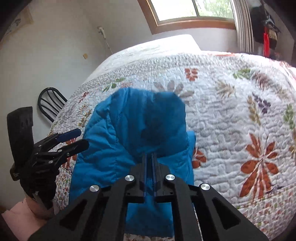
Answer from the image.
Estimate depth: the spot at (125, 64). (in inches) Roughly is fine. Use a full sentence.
The spot at (125, 64) has a depth from the camera of 27 inches.
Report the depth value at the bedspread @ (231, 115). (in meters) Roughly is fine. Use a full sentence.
The distance between the lens and the bedspread @ (231, 115) is 0.21 meters.
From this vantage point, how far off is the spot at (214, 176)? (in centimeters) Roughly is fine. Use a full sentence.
Seen from the camera, the spot at (214, 176) lies at a depth of 17 centimeters.
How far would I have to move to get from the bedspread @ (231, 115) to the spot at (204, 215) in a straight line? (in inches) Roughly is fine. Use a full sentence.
As the crow flies, the bedspread @ (231, 115) to the spot at (204, 215) is 10 inches.
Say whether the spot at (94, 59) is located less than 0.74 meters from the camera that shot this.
No
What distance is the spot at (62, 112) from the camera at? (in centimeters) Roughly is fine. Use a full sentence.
Looking through the camera, the spot at (62, 112) is about 65 centimeters away.
